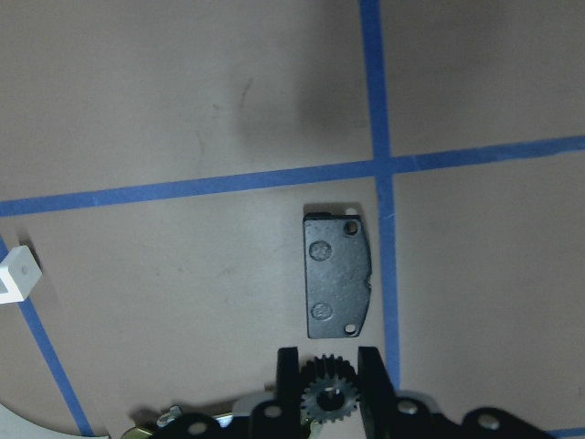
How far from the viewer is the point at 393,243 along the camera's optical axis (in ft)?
0.87

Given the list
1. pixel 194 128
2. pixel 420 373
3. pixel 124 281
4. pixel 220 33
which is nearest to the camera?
pixel 220 33

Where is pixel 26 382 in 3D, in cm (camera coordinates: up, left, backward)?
(-12.0, 20.0, -31.3)

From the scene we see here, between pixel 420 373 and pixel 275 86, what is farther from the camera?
pixel 420 373

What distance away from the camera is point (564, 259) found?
0.27 metres

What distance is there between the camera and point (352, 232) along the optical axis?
25.4 centimetres

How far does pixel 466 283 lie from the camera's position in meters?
0.28

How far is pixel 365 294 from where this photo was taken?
0.881 feet

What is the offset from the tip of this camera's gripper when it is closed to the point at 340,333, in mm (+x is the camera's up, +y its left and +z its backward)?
(-17, -18, -121)

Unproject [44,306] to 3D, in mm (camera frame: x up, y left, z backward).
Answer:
(-58, 169, -285)

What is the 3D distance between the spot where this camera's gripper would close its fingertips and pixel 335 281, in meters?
0.11

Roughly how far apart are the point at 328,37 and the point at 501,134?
110 millimetres

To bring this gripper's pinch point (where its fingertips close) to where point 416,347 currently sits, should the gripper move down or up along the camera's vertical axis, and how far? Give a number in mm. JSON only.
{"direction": "down", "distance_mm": 31}

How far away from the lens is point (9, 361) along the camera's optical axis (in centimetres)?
30.5

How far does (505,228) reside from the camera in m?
0.26

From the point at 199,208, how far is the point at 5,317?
162 mm

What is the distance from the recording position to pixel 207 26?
8.39 inches

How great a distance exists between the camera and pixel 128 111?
230 millimetres

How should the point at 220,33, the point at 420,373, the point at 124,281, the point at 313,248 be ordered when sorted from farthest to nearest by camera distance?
the point at 420,373 → the point at 124,281 → the point at 313,248 → the point at 220,33

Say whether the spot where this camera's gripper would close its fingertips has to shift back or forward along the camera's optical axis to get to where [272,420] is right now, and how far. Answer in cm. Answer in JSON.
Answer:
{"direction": "back", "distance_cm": 5.1}

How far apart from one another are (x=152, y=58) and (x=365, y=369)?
0.600ft

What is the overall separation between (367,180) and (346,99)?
0.158ft

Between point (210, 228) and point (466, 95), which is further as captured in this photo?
point (210, 228)

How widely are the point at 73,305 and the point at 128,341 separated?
0.146ft

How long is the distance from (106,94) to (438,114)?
0.18 metres

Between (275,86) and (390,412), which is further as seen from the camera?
(275,86)

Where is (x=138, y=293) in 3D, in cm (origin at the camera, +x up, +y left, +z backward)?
(-4.7, 10.3, -28.0)
